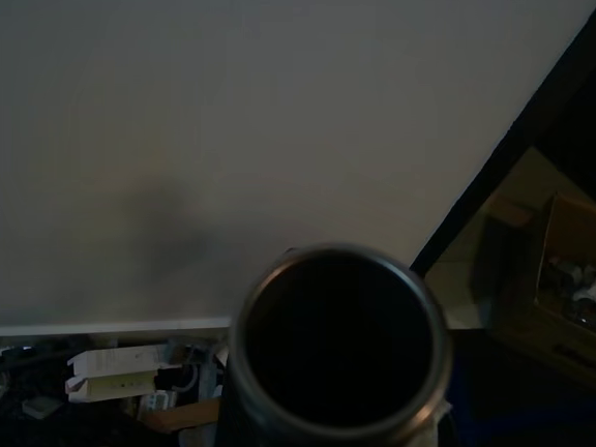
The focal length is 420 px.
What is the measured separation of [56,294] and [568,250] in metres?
0.979

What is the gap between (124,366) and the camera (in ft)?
2.220

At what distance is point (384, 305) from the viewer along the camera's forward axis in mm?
85

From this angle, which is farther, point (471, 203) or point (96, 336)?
point (96, 336)

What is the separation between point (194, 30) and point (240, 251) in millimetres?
290

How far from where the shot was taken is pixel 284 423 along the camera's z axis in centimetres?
6.4

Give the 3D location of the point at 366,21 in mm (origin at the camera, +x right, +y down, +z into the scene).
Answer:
(45, -133, 270)

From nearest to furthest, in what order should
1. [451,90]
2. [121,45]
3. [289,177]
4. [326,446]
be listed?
[326,446] < [121,45] < [451,90] < [289,177]

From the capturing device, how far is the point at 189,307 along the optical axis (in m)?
0.641

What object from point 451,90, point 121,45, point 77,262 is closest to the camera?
point 121,45

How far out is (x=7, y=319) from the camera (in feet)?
1.974

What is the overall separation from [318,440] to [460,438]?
80.8 cm

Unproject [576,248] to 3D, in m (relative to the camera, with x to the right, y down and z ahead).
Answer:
(0.600, 0.055, 0.883)

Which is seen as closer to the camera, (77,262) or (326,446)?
(326,446)

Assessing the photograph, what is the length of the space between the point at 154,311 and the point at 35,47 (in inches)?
17.97

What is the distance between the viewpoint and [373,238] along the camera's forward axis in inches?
20.03

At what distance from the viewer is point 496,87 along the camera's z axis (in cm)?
32.9

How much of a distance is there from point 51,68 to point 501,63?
32.2 centimetres

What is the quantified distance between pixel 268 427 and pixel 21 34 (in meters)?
0.292

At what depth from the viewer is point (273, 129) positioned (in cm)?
34.4

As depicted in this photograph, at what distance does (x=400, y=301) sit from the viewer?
0.080 meters

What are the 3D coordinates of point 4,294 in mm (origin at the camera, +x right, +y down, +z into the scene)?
(-388, 94, 537)

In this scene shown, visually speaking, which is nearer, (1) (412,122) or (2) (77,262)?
(1) (412,122)
